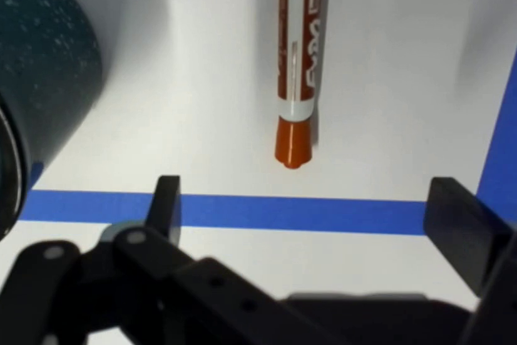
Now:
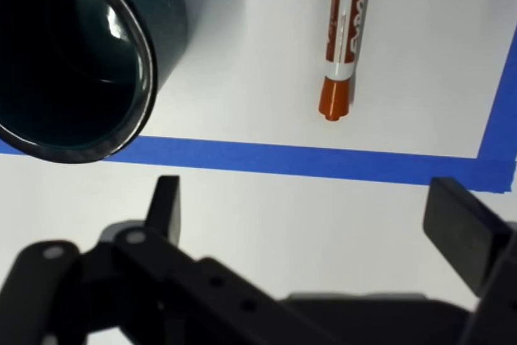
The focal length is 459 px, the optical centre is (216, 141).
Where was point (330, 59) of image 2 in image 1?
[282, 95]
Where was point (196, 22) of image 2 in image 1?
[113, 53]
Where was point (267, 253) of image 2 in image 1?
hidden
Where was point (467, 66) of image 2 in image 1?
[456, 97]
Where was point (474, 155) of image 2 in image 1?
hidden
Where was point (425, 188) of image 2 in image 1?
[411, 240]
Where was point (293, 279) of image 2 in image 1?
hidden
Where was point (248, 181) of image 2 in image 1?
[199, 237]
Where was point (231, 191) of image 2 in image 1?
hidden
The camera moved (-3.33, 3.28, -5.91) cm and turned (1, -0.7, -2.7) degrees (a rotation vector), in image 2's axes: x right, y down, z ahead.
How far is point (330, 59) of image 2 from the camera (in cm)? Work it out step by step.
In image 1: (282, 95)
Lens distortion: small
Corrected for the turn = (282, 95) rotated by (-1, 0.7, 2.7) degrees = (290, 106)
Disparity in y = 106 - 59 = 47 px
Pixels from centre = 106 - 141 = -35 px
Depth = (focal length * move down - pixels from centre * move ahead) / disparity = (459 * 3.28 - (-35) * (-5.91)) / 47 = (1505.52 - 206.85) / 47 = 1298.67 / 47 = 27.6 cm
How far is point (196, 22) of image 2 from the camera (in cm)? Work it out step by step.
In image 1: (113, 53)
Lens distortion: small
Corrected for the turn = (113, 53) rotated by (-1, 0.7, 2.7) degrees = (123, 57)
Disparity in x = 123 - 196 = -73 px
Pixels from centre = 123 - 216 = -93 px
Depth = (focal length * move right - pixels from centre * move ahead) / disparity = (459 * (-3.33) - (-93) * (-5.91)) / (-73) = (-1528.47 - 549.63) / (-73) = -2078.1 / (-73) = 28.5 cm
